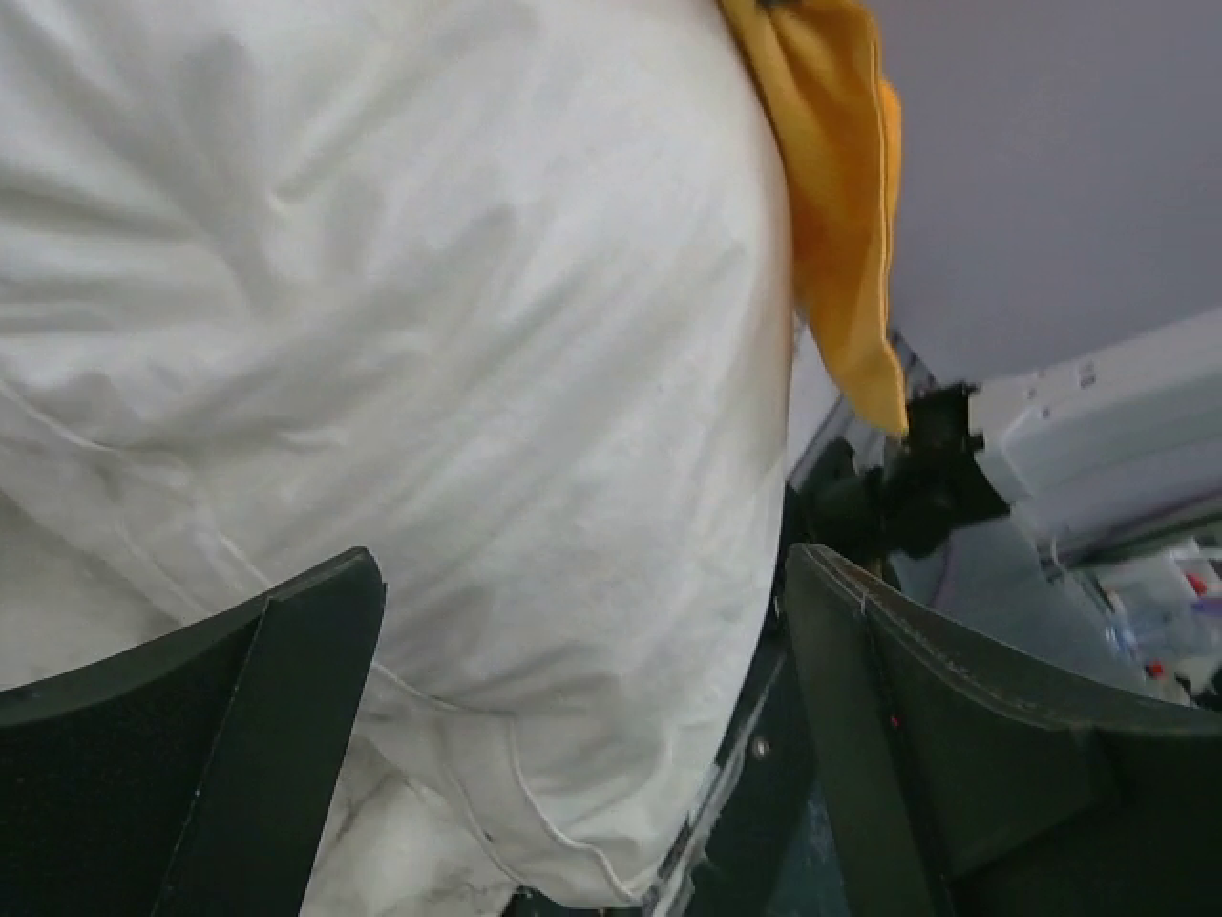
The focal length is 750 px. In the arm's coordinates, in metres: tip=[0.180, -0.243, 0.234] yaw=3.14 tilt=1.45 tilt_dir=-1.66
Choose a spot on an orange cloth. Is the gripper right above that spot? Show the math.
Orange cloth: pixel (829, 100)
Where the gripper would land: (292, 746)
Offset right in the image: about 0.054 m
Offset up in the image: about 0.142 m
Image right, in the arm's axes = (cos(yaw), sin(yaw)) = (cos(3.14), sin(3.14)) = (-1.000, 0.002)
Image up, in the arm's axes = (-sin(yaw), cos(yaw)) = (-0.002, -1.000)
Move = offset right * image right + offset up * image up = 0.054 * (-1.000, 0.002) + 0.142 * (-0.002, -1.000) = (-0.054, -0.142) m
New position = tip + move = (0.180, -0.243) + (-0.054, -0.142) = (0.126, -0.385) m
Length of the move = sqrt((-0.054)^2 + (-0.142)^2) = 0.152 m
Lined up (within 0.02 m)? 0.152 >= 0.02, so no
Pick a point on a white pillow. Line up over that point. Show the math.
White pillow: pixel (302, 310)
Where the gripper would land: (292, 746)
Offset right in the image: about -0.058 m
Offset up in the image: about 0.061 m
Image right, in the arm's axes = (cos(yaw), sin(yaw)) = (cos(3.14), sin(3.14)) = (-1.000, 0.002)
Image up, in the arm's axes = (-sin(yaw), cos(yaw)) = (-0.002, -1.000)
Move = offset right * image right + offset up * image up = -0.058 * (-1.000, 0.002) + 0.061 * (-0.002, -1.000) = (0.058, -0.061) m
New position = tip + move = (0.180, -0.243) + (0.058, -0.061) = (0.238, -0.304) m
Length of the move = sqrt(0.058^2 + (-0.061)^2) = 0.084 m
Already lined up (within 0.02 m)? 0.084 >= 0.02, so no
